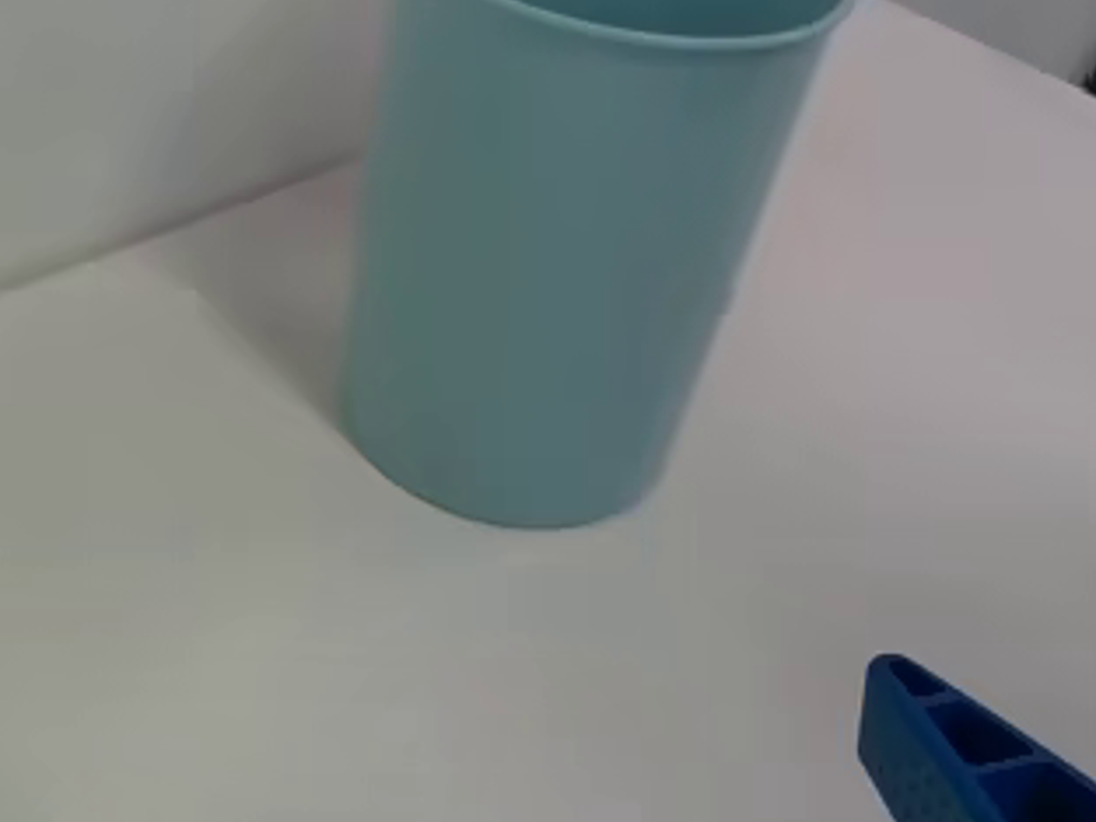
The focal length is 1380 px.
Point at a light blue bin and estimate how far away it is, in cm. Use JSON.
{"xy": [551, 211], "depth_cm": 46.5}
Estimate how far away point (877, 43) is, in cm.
97.5
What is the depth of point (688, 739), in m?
0.488
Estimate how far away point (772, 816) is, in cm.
46.4
